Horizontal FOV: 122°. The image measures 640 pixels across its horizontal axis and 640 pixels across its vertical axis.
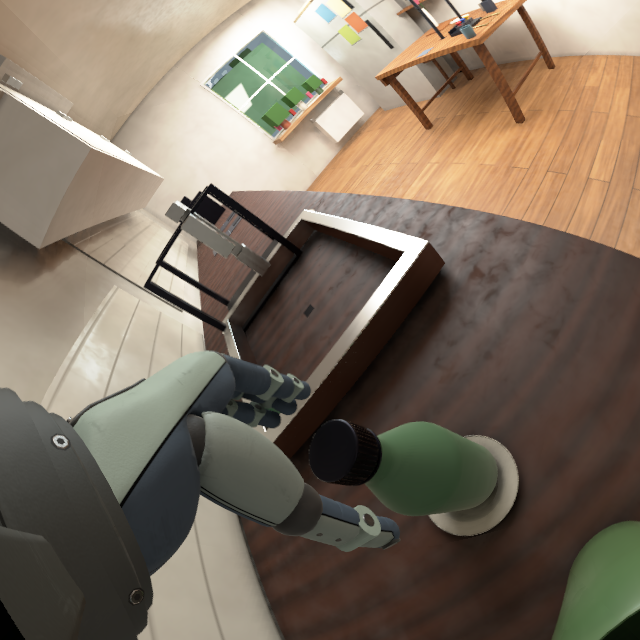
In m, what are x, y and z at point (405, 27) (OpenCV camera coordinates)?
(0.958, -3.278, 2.118)

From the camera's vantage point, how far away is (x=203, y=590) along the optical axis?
0.29 m

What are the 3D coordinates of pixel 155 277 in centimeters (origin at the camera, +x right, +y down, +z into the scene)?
(-98.4, -25.4, 159.9)

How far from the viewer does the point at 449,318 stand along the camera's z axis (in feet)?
1.27

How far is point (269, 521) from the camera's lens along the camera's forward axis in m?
0.07

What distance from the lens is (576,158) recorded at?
112.4 centimetres

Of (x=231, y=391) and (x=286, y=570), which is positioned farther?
(x=286, y=570)

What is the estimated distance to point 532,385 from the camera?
10.28 inches

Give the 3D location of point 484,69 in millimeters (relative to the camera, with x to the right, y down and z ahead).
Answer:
(1927, -2935, 2260)

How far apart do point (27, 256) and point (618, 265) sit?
1.58m

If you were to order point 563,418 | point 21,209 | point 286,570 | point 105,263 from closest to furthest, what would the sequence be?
point 563,418, point 286,570, point 21,209, point 105,263

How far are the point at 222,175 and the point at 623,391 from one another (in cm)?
421.9

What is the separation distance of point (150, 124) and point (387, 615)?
4.48 meters

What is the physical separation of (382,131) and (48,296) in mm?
3843

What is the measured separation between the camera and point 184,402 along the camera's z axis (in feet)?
0.25

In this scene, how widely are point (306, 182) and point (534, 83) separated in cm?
323.2

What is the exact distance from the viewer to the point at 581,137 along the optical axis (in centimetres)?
111.9

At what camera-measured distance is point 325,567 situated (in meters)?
0.32

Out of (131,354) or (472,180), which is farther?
(472,180)

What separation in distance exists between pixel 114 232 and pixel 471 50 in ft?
13.49

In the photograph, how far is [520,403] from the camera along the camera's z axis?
0.863 ft

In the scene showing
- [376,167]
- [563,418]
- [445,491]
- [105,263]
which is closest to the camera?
[445,491]

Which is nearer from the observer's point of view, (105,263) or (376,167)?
(105,263)
